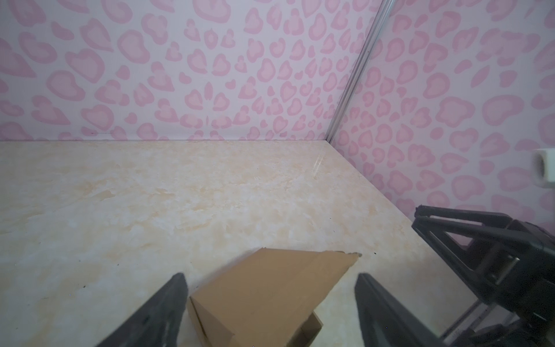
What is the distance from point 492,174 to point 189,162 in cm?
86.1

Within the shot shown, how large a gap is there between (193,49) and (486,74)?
816 mm

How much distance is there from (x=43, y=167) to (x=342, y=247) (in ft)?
2.441

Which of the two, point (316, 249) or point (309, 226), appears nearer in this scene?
point (316, 249)

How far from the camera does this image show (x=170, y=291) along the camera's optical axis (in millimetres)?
81

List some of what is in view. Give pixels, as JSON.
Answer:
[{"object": "box", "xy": [264, 297]}]

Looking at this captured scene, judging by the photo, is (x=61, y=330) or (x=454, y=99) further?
(x=454, y=99)

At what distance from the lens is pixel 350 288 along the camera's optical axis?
0.418 meters

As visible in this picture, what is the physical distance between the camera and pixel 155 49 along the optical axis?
1.744 feet

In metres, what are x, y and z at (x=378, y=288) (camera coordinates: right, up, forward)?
(0.045, -0.045, 0.080)

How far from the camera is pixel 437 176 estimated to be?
63.7 centimetres

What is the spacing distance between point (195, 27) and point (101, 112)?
1.163 feet

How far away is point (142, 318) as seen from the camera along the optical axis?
0.067m

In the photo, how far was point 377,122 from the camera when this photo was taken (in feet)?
2.619

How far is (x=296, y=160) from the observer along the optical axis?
2.505 ft

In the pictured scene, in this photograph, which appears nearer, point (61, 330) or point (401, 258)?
point (61, 330)

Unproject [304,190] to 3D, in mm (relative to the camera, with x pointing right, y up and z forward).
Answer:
(109, -55, 631)

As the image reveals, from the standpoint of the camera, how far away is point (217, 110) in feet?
2.292
